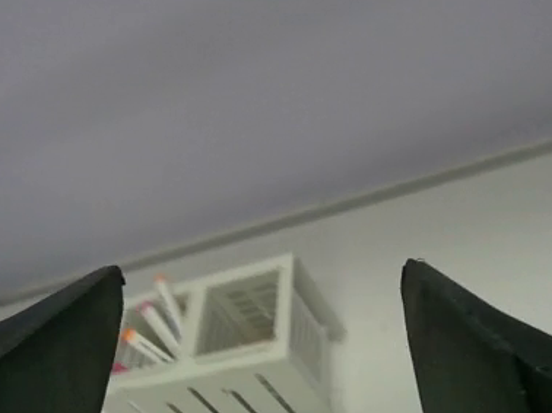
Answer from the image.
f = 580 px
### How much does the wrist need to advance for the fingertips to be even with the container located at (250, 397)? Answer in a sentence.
The fingertips would draw even with the container located at (250, 397) after a forward move of 10.0 centimeters.

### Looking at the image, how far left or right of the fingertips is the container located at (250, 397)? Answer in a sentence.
Taken left-right from the claw, the container located at (250, 397) is located 2.0 centimeters left.

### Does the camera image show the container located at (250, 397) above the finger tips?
No.

